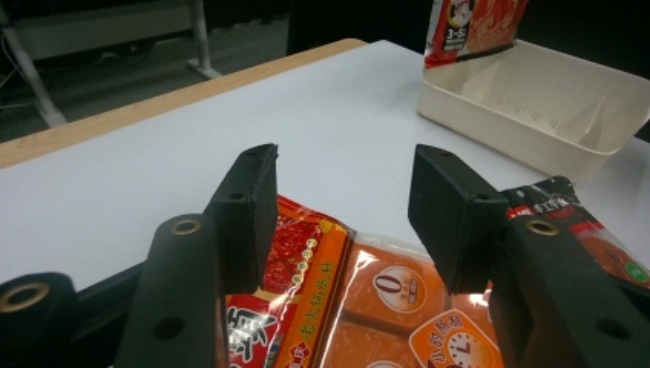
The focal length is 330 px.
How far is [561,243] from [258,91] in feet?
1.43

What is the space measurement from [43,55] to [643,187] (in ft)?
5.99

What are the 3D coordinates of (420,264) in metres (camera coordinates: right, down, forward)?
(0.072, 0.061, 0.252)

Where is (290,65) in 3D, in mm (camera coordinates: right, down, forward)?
(-60, -207, 576)

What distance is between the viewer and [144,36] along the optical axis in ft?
5.15

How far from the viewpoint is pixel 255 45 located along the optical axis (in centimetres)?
223.6

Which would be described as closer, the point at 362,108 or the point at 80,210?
the point at 80,210

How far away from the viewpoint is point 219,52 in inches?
82.29

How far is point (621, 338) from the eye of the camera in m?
0.05

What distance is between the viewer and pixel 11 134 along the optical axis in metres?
1.31

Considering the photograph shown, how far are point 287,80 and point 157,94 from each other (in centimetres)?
142.2

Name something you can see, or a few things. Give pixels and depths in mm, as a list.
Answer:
- orange packet [384,305]: 223 mm

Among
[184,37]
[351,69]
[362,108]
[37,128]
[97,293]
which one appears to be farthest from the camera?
[184,37]

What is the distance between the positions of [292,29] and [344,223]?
1.41 m

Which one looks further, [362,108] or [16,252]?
[362,108]

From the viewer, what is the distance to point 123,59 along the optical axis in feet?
6.16

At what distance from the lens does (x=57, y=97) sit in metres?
1.54

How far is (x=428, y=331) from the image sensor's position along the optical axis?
213mm
